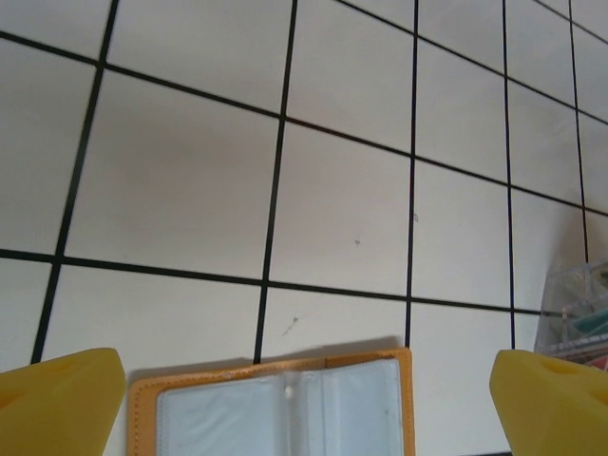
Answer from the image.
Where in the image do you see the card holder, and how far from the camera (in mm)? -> (x=275, y=408), 193 mm
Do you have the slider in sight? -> No
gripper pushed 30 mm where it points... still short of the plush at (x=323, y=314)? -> Not in the image
